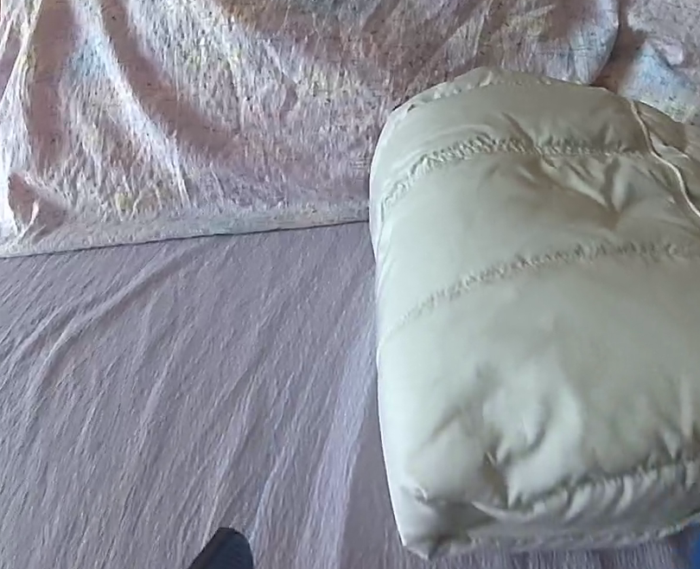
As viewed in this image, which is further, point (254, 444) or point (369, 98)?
point (369, 98)

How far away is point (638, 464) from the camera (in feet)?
0.501

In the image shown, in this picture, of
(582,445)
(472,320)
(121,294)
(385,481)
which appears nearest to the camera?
(582,445)

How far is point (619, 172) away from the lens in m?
0.251

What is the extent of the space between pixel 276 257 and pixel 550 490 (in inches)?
10.96

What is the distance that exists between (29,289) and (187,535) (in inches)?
11.07

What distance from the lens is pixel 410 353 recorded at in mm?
204

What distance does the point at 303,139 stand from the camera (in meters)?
0.403

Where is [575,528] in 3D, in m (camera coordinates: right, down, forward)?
(0.081, 0.090, 0.168)

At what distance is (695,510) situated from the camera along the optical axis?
169mm

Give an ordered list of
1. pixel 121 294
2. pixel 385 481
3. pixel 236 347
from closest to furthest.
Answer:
pixel 385 481 → pixel 236 347 → pixel 121 294

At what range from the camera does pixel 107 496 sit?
0.247 meters

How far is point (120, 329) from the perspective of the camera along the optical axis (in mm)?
346

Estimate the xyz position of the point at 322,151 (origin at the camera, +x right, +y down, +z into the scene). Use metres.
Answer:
(-0.024, -0.103, 0.406)

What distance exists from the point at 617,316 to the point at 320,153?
0.282 meters

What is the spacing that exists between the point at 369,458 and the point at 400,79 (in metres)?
0.260

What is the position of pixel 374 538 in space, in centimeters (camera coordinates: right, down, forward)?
(0.8, 11.4, 22.3)

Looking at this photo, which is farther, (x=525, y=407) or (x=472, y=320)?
(x=472, y=320)

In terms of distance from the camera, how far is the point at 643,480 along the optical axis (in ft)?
0.503

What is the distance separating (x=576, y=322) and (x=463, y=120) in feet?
0.501

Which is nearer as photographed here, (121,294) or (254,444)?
(254,444)

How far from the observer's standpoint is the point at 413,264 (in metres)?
0.236

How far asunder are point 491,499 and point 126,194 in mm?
393
